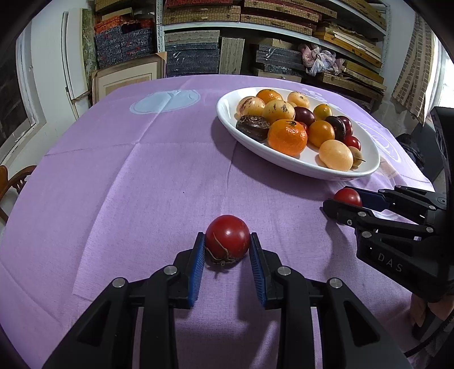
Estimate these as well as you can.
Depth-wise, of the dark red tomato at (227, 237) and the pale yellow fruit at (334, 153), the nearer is the dark red tomato.
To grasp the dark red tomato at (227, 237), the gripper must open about 30 millimeters.
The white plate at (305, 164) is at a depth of 143 millimeters.
